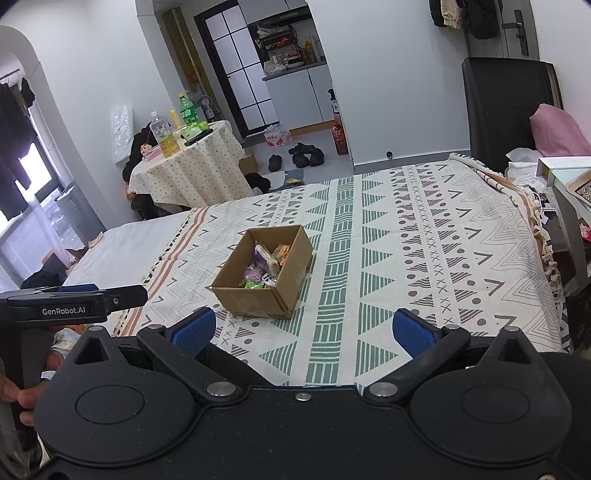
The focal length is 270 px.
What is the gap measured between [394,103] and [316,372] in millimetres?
1689

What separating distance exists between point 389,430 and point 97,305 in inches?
7.44

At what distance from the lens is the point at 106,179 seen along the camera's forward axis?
1.596 meters

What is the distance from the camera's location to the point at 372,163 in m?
1.879

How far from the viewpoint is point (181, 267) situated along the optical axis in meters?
0.839

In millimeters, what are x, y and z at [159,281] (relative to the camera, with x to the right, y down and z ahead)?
(-475, 127, 815)

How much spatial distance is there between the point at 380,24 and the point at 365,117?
663 mm

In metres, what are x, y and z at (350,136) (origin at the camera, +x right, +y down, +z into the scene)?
(0.325, -0.739, 1.794)

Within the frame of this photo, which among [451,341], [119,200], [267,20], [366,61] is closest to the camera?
[451,341]

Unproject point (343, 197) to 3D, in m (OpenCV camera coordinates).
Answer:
(0.127, -0.145, 0.862)

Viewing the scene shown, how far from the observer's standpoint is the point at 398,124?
5.431 ft

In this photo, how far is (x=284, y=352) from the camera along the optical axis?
49.1 cm

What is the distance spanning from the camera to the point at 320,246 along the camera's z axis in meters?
0.709

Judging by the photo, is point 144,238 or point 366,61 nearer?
point 144,238

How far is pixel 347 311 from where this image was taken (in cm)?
52.4

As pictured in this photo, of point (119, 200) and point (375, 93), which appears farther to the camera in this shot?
point (119, 200)

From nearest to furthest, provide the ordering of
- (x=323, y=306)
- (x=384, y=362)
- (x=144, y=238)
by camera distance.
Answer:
(x=384, y=362), (x=323, y=306), (x=144, y=238)

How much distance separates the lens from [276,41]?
2.640 metres

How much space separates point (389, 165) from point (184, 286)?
1.544 meters

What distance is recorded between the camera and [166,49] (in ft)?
5.214

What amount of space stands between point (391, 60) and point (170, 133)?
134.4 centimetres

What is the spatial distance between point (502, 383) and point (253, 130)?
3933 mm

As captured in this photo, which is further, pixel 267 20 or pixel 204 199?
pixel 267 20
